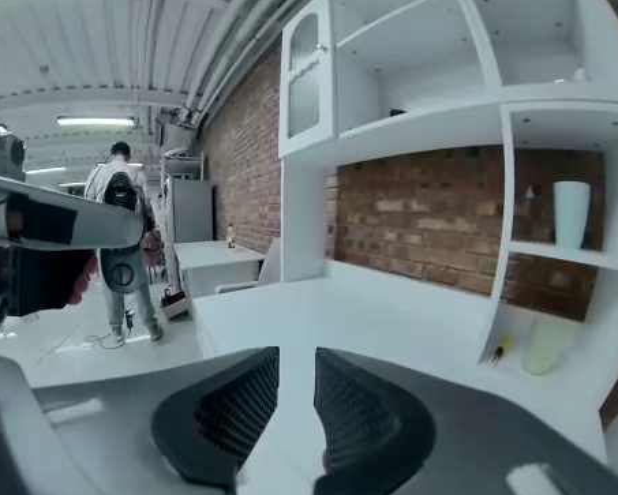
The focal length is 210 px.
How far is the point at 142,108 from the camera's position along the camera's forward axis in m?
2.374

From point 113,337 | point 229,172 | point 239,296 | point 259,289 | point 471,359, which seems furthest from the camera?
point 229,172

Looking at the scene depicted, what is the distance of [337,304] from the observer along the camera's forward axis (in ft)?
2.190

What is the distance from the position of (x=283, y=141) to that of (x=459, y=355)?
0.866 meters

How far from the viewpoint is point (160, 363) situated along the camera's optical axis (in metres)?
1.218

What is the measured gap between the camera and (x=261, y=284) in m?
1.360

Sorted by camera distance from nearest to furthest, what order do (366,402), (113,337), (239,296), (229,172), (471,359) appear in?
1. (366,402)
2. (471,359)
3. (239,296)
4. (113,337)
5. (229,172)

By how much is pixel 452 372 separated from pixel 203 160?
3649 millimetres

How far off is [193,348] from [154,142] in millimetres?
4634

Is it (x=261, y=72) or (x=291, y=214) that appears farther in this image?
(x=261, y=72)

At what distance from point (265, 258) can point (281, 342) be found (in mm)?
984

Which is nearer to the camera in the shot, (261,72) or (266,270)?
(266,270)

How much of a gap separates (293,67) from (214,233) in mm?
2463

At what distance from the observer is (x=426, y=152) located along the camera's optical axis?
652 mm

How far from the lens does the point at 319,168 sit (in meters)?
0.904

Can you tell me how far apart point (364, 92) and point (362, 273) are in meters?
0.678

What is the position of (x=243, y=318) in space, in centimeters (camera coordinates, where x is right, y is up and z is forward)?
(-18.5, -20.2, 54.8)

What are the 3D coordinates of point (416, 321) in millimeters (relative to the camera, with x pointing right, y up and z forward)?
(312, -211, 540)

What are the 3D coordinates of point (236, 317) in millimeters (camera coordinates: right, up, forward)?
(-208, -202, 556)

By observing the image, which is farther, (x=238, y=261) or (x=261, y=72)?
(x=261, y=72)

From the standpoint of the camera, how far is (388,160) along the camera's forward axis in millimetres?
771

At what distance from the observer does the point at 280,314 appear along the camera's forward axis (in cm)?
59.0

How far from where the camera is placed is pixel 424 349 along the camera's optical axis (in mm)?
405
